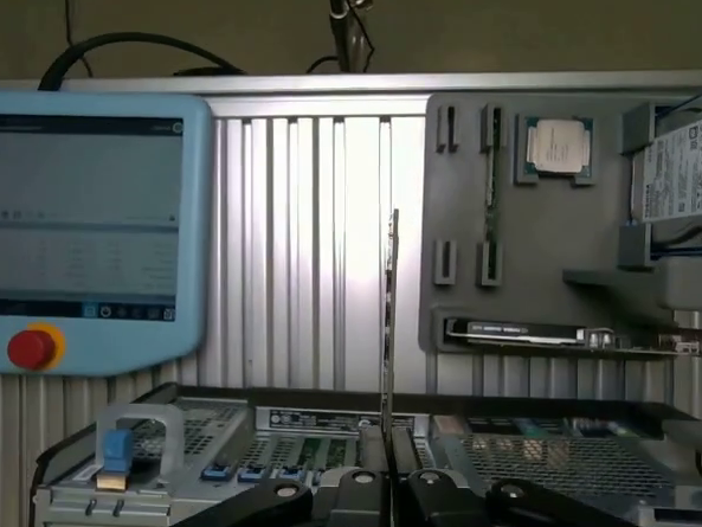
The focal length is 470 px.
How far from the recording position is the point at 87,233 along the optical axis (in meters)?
0.373

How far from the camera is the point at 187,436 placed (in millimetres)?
314

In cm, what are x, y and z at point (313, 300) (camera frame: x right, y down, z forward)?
(-3.2, 3.1, 39.9)

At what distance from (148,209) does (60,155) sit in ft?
0.283

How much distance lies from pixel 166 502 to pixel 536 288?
0.306 metres

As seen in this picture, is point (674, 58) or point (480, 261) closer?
point (480, 261)

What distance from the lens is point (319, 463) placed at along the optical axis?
30.5cm

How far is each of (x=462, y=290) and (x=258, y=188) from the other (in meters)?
0.192

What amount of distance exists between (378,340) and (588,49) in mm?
1215

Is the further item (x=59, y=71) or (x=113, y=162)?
(x=59, y=71)

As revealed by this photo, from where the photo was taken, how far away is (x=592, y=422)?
363 mm

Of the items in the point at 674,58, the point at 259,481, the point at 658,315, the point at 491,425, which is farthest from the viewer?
the point at 674,58

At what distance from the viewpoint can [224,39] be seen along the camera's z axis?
4.161 ft

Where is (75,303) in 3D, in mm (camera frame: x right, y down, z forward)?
(-221, 32, 370)

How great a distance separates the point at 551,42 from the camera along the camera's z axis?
1236mm

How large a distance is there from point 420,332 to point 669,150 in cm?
22.5

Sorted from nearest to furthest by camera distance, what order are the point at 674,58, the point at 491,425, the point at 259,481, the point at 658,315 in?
the point at 259,481 < the point at 491,425 < the point at 658,315 < the point at 674,58

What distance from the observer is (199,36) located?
50.07 inches

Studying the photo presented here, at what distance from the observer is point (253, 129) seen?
401 mm

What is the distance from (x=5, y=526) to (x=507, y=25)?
1.404 m

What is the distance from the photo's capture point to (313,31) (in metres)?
1.259

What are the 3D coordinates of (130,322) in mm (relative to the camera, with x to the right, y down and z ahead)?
(-174, 47, 364)

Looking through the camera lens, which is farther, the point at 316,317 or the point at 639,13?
the point at 639,13
